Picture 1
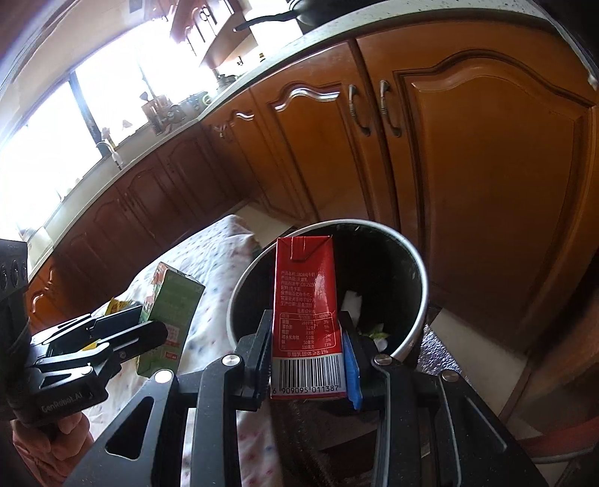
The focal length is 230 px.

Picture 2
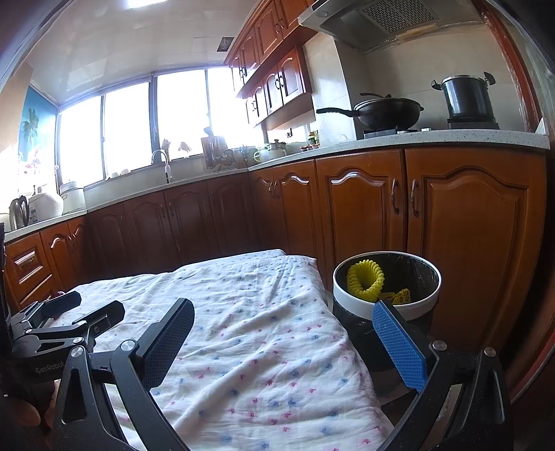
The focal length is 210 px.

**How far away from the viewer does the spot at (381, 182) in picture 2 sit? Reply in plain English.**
Judging by eye, the spot at (381, 182) in picture 2 is 62.7 centimetres from the camera.

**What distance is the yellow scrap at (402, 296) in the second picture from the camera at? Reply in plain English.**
The yellow scrap at (402, 296) in the second picture lies at roughly 33.8 centimetres from the camera.

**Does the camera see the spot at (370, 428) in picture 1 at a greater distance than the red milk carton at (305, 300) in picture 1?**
Yes.

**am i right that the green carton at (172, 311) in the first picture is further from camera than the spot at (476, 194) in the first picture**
No.

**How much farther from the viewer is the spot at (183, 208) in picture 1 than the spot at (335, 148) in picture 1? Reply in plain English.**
The additional distance from the camera to the spot at (183, 208) in picture 1, beyond the spot at (335, 148) in picture 1, is 88.6 centimetres.

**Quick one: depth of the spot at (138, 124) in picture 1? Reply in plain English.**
Measured from the camera, the spot at (138, 124) in picture 1 is 129.5 centimetres away.

